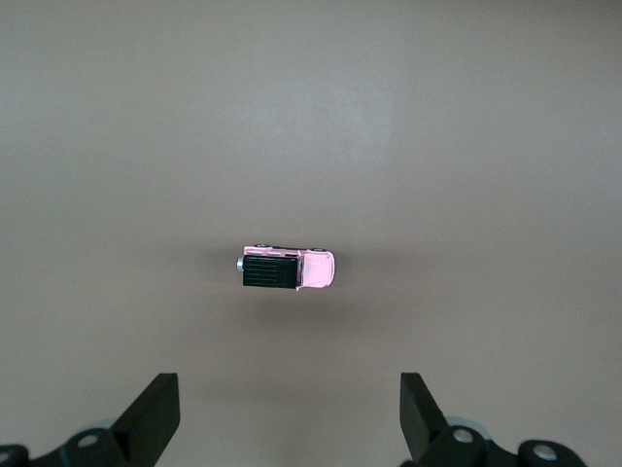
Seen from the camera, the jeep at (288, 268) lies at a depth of 19 inches.
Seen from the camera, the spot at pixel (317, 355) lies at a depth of 22 inches.
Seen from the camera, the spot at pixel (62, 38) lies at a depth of 20 inches.
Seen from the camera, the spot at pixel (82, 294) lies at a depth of 22 inches.
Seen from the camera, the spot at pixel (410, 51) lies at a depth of 20 inches.
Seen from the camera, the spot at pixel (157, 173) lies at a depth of 21 inches.
